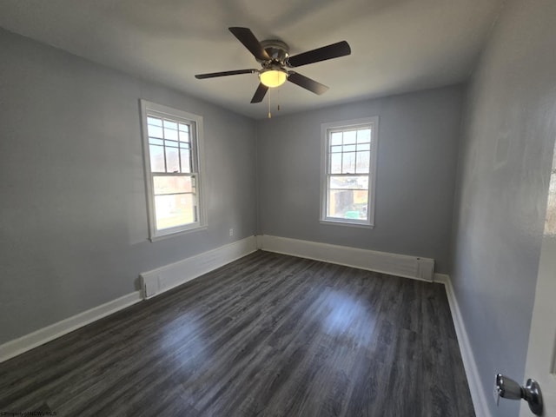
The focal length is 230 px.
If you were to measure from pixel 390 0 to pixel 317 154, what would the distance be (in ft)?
8.09

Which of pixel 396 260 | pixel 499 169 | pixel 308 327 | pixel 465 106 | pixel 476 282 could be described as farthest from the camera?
pixel 396 260

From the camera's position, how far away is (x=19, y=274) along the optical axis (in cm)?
194

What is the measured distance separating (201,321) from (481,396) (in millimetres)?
2259

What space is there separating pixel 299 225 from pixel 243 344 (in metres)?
2.52

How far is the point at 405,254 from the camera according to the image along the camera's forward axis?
11.1ft

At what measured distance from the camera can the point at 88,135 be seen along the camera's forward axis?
2.29 meters

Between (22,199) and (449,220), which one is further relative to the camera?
(449,220)

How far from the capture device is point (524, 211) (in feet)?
3.38

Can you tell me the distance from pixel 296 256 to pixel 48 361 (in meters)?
3.32

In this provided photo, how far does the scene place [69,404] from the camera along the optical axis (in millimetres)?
1505

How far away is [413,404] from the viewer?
1484 millimetres

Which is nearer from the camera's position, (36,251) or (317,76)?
(36,251)

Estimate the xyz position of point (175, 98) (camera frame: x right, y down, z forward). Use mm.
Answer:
(-1363, -1455, 3047)

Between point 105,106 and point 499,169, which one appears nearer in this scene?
point 499,169

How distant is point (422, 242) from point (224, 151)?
10.9 ft

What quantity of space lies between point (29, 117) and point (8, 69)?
1.20ft

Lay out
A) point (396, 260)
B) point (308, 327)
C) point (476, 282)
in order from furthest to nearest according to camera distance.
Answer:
point (396, 260) > point (308, 327) > point (476, 282)

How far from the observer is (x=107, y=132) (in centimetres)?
243

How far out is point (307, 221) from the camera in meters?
4.19

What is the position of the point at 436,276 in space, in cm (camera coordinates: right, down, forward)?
(218, 94, 317)

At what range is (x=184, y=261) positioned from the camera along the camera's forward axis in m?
3.27

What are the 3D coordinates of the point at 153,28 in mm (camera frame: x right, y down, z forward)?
(-993, -1436, 1833)
